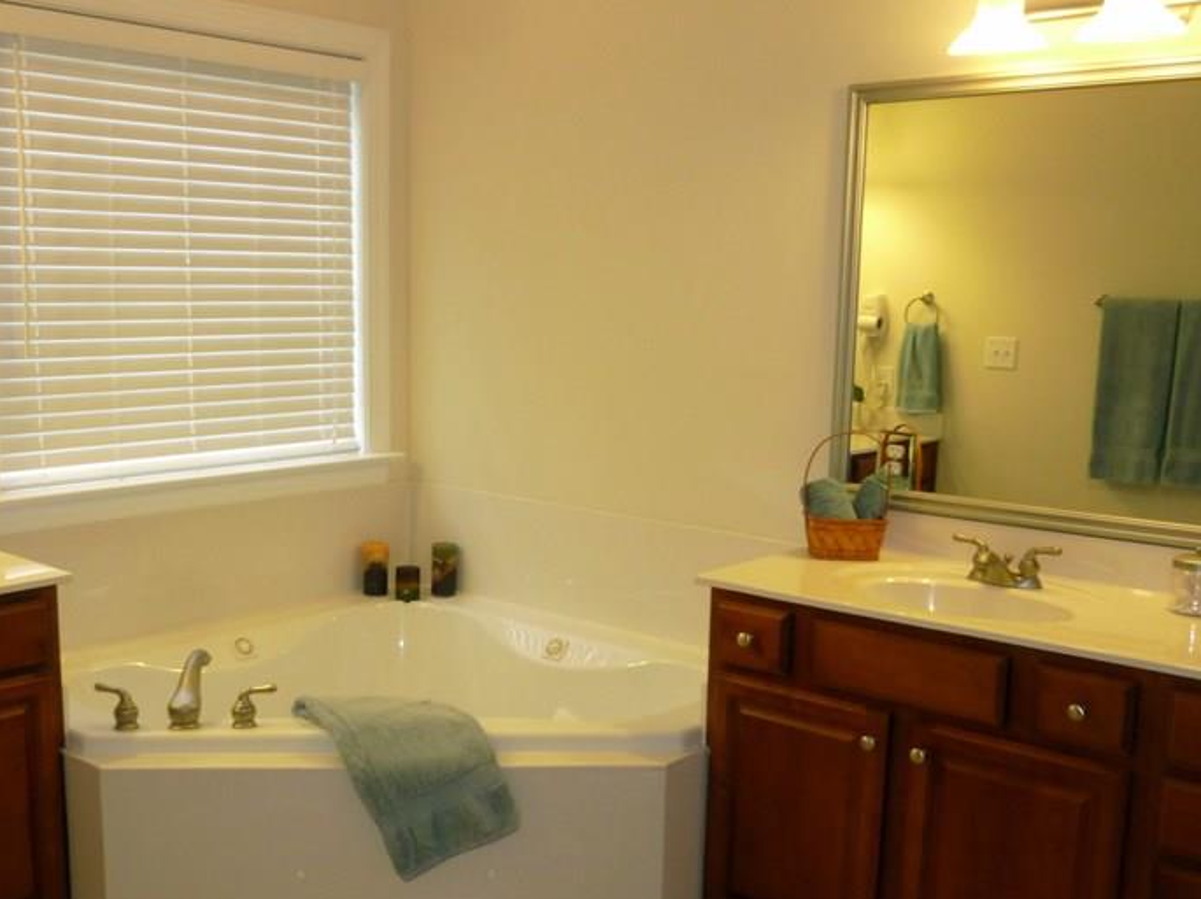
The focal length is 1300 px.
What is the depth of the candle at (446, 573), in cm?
402.3
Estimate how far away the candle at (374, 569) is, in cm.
401.5
